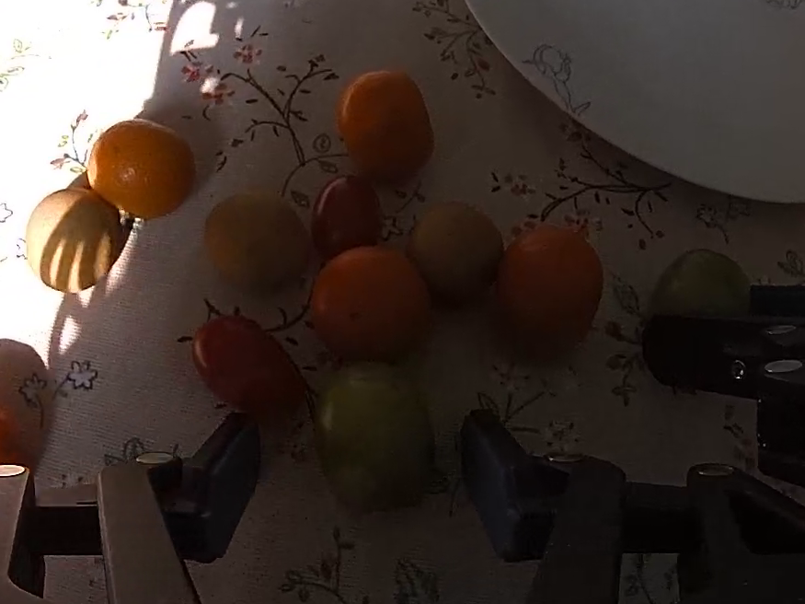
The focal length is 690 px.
Grasp planning: width of the green fruit?
=> 2.7 cm
How far off is the white plate at (667, 23) from the green fruit at (374, 430)?
a) 20.8 cm
b) 45.3 cm
=> a
